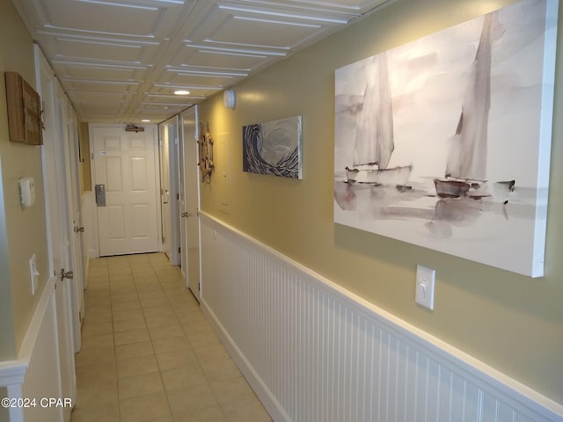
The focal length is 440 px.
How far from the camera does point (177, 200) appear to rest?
5922 mm

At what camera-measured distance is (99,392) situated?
9.48 ft

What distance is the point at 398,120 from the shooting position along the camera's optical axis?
140 centimetres

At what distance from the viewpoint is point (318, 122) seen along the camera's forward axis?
1965 millimetres

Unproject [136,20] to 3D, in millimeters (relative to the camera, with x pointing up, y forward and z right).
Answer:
(734, 1678, -558)

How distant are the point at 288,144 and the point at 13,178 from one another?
4.05ft

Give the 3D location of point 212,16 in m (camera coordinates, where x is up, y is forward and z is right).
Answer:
(0.73, 1.64, -0.26)

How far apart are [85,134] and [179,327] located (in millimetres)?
3741

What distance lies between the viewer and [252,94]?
2.79 metres

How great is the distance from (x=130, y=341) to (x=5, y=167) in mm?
2705

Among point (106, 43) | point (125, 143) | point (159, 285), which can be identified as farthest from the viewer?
point (125, 143)

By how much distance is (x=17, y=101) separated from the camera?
1.40 meters

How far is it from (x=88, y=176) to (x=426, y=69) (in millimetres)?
6125

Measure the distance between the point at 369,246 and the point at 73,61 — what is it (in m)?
1.90

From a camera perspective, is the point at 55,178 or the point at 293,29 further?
the point at 55,178

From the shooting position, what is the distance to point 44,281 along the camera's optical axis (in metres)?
1.97

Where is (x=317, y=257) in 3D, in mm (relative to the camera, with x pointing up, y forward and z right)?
(-217, 2047, 168)

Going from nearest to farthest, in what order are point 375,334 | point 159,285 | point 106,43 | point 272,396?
point 375,334, point 106,43, point 272,396, point 159,285

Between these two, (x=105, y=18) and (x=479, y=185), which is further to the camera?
(x=105, y=18)

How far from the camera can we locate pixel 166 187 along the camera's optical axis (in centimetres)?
631

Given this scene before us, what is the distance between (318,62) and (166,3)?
0.73 metres

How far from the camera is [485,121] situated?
1088 millimetres

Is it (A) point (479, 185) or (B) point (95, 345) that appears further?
(B) point (95, 345)
